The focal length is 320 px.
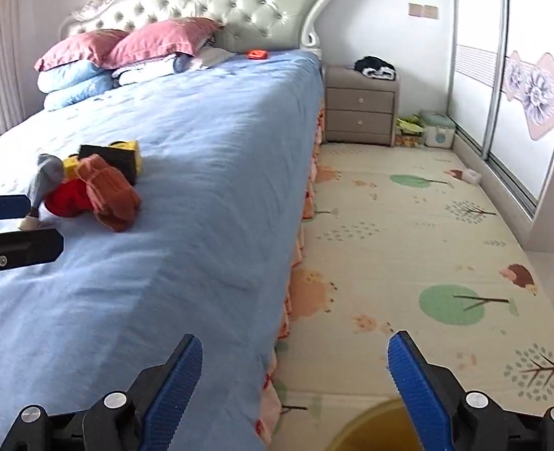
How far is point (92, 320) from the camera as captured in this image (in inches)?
7.16

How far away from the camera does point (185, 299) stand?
0.789ft

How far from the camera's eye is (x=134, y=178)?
1.161 feet

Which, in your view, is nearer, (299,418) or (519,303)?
(299,418)

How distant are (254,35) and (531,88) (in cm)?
154.0

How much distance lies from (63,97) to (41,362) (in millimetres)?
2065

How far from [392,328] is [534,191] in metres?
0.849

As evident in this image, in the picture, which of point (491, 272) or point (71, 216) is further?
point (491, 272)

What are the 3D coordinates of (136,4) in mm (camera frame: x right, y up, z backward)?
(-996, 1570, -1661)

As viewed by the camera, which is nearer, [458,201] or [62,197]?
[62,197]

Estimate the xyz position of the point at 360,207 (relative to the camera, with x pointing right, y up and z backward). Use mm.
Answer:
(326, 71, -1209)

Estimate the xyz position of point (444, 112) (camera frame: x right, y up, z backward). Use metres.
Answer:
(1.132, 0.809, -1.863)

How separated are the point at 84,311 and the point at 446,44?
225.6cm

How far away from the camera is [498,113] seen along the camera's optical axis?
1.188 meters

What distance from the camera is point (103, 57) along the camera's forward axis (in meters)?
1.466

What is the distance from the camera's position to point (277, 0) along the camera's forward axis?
1.565 metres

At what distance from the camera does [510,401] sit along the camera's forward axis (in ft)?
1.677

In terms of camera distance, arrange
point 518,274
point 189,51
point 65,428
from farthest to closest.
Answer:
point 189,51, point 518,274, point 65,428

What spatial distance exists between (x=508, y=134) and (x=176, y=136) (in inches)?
54.79

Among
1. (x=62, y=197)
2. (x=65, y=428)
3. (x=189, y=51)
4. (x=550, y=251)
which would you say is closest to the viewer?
(x=65, y=428)

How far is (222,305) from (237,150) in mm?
232

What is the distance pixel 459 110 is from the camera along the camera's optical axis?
5.397ft

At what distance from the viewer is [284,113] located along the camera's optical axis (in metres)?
0.700
